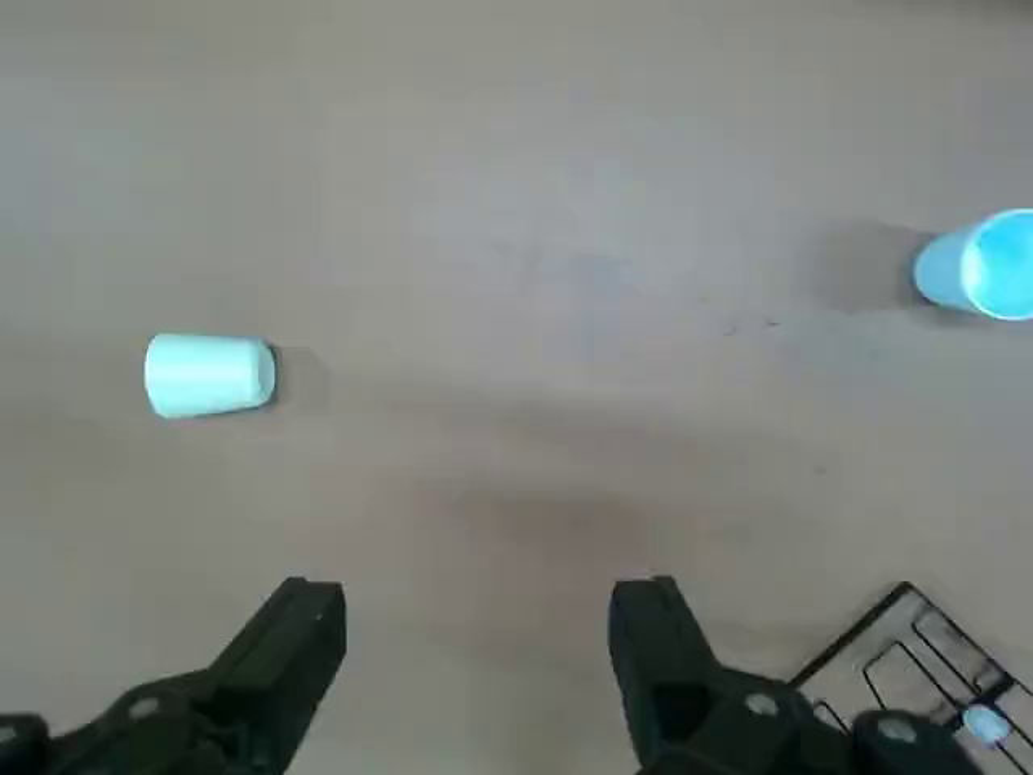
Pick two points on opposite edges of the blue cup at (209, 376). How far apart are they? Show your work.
Physical span ≈ 6.6 cm
Edge pixels: (209, 336), (209, 414)
Span in pixels = 414 - 336 = 78 px
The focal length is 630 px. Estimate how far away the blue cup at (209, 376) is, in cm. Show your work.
Depth = focal length · physical span / span in pixels = 630 · 6.6 / 78 = 53.3 cm
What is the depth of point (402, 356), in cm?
55.9
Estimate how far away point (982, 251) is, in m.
0.508
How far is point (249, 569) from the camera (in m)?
0.598
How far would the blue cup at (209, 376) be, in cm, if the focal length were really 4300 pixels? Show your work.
Depth = focal length · physical span / span in pixels = 4300 · 6.6 / 78 = 363.8 cm
